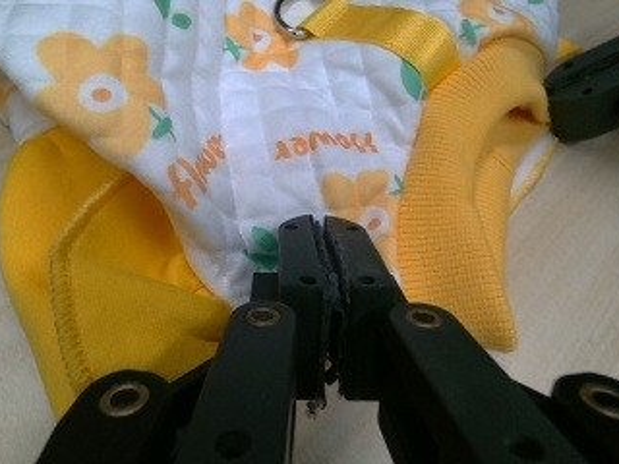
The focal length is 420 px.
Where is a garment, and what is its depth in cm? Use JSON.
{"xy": [252, 128], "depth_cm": 11.0}
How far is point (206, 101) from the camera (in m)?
0.111
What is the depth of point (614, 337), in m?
0.130
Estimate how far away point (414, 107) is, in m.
0.111
